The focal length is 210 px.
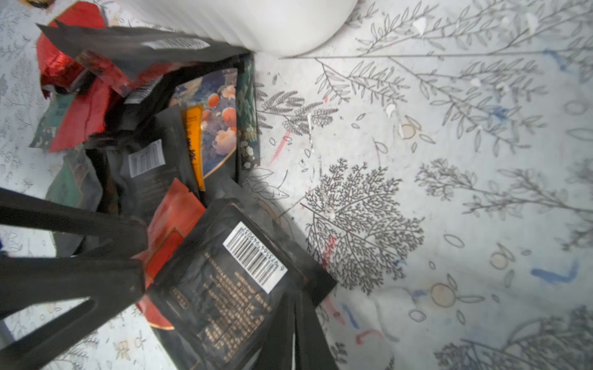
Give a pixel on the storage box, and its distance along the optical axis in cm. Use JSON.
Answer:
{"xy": [256, 25], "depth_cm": 10.8}

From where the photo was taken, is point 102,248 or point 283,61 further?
point 283,61

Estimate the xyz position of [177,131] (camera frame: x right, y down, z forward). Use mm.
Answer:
(-73, -31, 130)

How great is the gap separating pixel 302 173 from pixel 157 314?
4.88 inches

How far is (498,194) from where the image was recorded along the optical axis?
0.090 metres

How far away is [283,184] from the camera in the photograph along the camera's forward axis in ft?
0.407

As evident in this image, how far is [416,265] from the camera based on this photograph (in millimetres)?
95

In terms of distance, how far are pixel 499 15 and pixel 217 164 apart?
16.1 centimetres

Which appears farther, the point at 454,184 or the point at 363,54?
the point at 363,54

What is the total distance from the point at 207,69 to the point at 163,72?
0.084 ft

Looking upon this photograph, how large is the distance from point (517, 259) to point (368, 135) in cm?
7.8

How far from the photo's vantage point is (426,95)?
0.347 feet

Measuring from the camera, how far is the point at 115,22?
0.220 m

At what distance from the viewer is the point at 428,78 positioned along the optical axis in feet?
0.350

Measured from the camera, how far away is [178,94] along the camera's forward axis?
140 mm

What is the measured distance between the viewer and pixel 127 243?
0.113m

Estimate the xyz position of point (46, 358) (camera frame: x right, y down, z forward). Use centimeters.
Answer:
(-8.8, 5.8, 7.4)

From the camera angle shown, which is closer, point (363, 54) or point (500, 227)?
point (500, 227)

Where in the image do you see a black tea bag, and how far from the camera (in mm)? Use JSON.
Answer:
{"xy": [221, 288], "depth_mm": 114}
